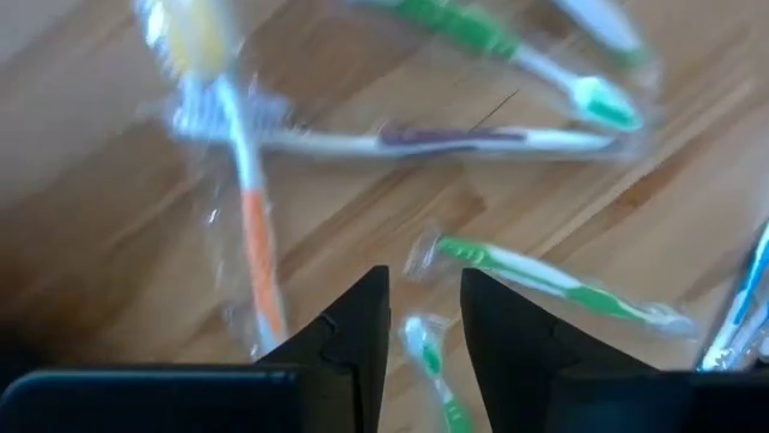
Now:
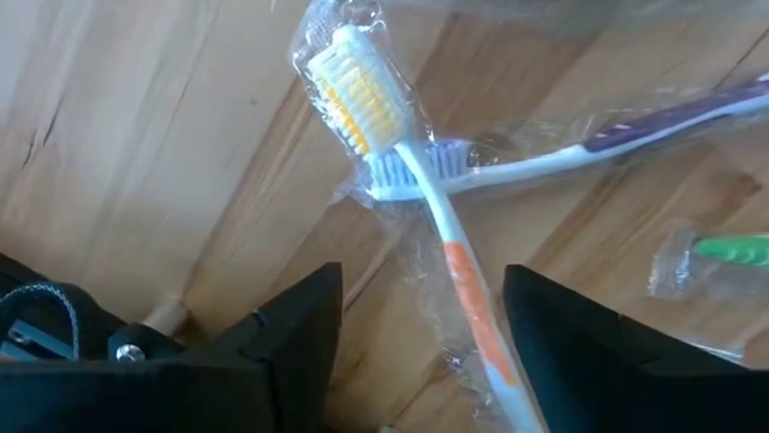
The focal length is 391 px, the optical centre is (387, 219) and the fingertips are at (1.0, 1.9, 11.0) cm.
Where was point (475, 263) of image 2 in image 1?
[269, 218]
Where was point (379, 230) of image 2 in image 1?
[179, 166]
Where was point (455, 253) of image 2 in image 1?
[252, 204]
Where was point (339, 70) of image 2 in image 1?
out of view
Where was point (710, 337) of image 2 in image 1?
[436, 316]
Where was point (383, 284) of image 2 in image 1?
[172, 223]
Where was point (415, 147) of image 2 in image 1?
[235, 88]
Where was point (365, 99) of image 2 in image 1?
[197, 13]
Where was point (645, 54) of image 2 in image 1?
[435, 84]
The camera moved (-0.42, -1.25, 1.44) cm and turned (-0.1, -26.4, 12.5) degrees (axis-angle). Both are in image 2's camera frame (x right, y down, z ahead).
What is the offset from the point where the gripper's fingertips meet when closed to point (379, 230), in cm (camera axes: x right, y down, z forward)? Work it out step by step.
In image 1: (179, 166)
Lens distortion: small
With the camera's turn undone = (179, 166) rotated by (0.1, 26.4, -12.5) degrees = (369, 194)
Parallax in y = 194 - 230 = -36 px
Pixels from centre = 194 - 219 = -25 px
Depth = (focal length * move down - pixels from centre * move ahead) / parallax = (391 * (-1.25) - (-25) * 1.44) / (-36) = (-488.75 - (-36)) / (-36) = -452.75 / (-36) = 12.6 cm
Right of the camera = (x - centre x) * depth / focal length = (379 - 387) * 12.6 / 391 = -0.3 cm
Down from the camera = (y - centre y) * depth / focal length = (230 - 219) * 12.6 / 391 = 0.4 cm
Offset = (right, down, depth) - fingertips = (-0.3, 0.4, 12.6) - (1.0, 1.9, 11.0) = (-1.3, -1.5, 1.6) cm
Between the fingers? no
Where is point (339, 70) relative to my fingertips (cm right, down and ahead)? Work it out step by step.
In image 1: out of view, so can't triangulate
Estimated depth ~ 9.2 cm
Right of the camera = (x - centre x) * depth / focal length = (339 - 387) * 9.2 / 391 = -1.1 cm
Down from the camera = (y - centre y) * depth / focal length = (70 - 219) * 9.2 / 391 = -3.5 cm
Offset = (right, down, depth) - fingertips = (-1.1, -3.5, 9.2) - (1.0, 1.9, 11.0) = (-2.1, -5.4, -1.8) cm
Between the fingers? no
